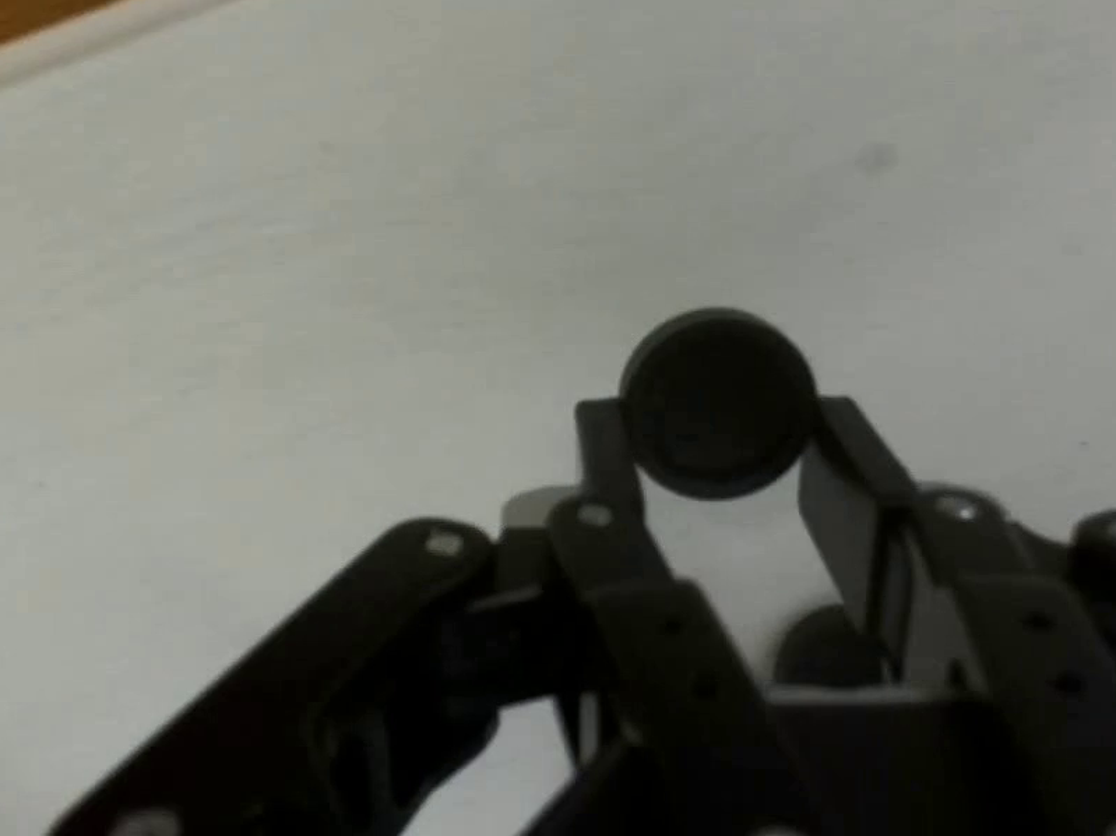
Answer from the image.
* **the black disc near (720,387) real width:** 2.9 cm.
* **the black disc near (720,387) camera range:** 15.6 cm.
